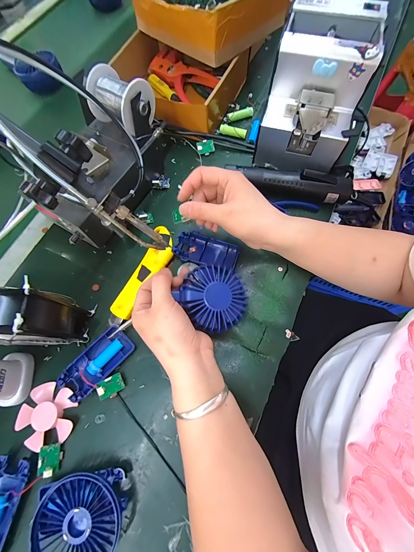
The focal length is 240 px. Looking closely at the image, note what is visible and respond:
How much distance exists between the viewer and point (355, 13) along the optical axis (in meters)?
0.313

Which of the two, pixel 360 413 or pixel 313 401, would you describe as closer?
pixel 360 413

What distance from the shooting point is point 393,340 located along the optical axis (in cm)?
23.7

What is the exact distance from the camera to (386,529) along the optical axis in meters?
0.154

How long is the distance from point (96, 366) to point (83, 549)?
0.550 feet

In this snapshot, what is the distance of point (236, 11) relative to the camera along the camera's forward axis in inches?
13.68

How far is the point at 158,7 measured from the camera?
0.358 m

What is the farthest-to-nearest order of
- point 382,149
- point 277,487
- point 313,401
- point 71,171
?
1. point 382,149
2. point 313,401
3. point 277,487
4. point 71,171

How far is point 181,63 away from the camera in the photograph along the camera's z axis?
1.506 feet

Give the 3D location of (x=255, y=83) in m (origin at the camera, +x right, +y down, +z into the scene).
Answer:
(0.098, -0.388, 0.477)

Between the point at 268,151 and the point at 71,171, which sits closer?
the point at 71,171

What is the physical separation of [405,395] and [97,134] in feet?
1.606

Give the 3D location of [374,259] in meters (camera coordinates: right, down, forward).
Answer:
(0.220, -0.022, 0.310)

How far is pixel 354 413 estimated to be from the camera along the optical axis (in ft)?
0.737

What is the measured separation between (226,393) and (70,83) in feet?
1.272

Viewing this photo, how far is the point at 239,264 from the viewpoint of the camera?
35.5 centimetres

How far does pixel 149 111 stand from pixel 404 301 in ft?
1.451

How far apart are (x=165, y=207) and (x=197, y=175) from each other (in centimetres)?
12.2

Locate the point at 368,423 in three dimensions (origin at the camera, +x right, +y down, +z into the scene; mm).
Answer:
(145, 132, 211)

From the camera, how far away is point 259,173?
1.207 ft

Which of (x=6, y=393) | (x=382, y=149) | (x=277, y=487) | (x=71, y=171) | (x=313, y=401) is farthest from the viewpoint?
(x=382, y=149)

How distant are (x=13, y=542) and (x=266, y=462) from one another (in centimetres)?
29.0

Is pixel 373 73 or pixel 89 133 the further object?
pixel 89 133
